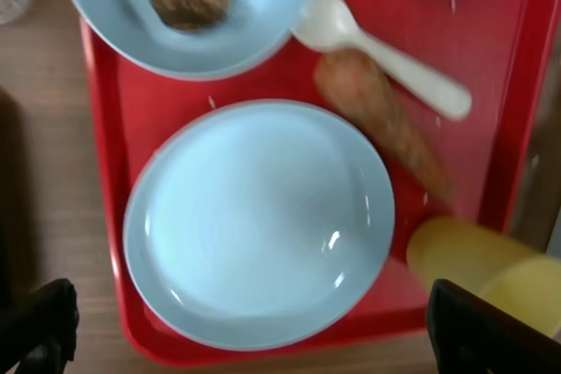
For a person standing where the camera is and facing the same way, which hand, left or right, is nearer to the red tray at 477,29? right
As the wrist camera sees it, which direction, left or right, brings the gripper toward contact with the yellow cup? right
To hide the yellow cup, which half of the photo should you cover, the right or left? right
